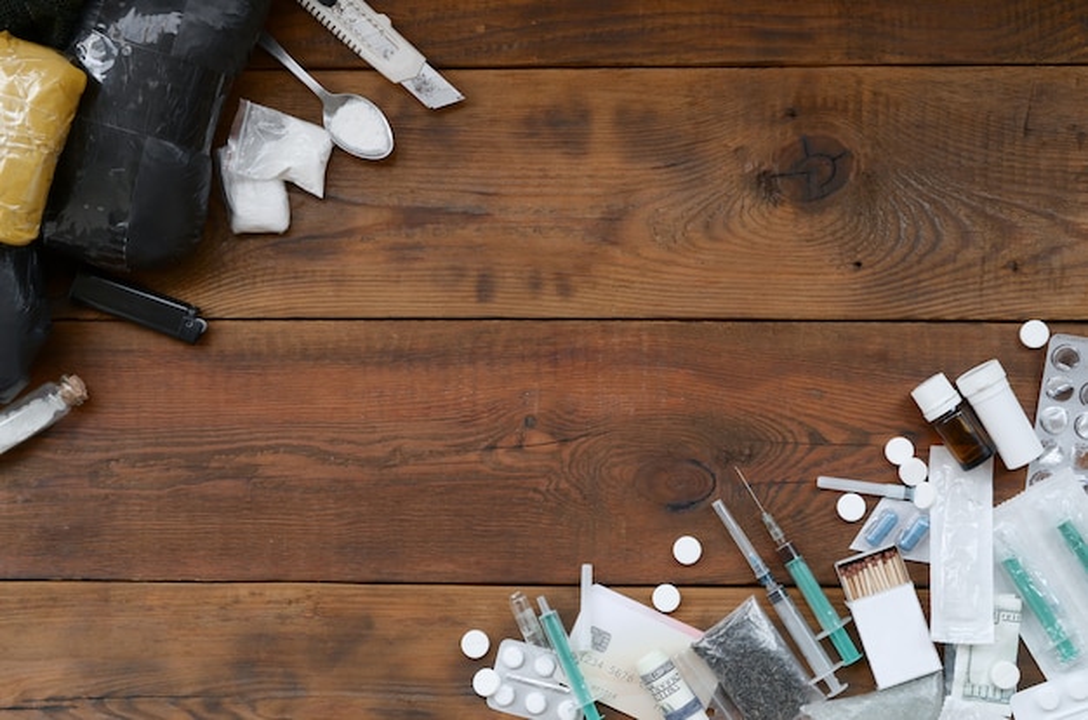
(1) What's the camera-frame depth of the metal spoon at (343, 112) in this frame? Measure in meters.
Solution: 0.930 meters
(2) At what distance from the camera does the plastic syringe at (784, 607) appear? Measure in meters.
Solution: 0.918 meters
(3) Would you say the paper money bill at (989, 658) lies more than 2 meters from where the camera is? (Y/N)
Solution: N
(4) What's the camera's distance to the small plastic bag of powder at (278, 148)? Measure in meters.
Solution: 0.929 meters
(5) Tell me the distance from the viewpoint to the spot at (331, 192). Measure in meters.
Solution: 0.938 meters
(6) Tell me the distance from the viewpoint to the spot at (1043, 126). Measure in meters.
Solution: 0.930 meters
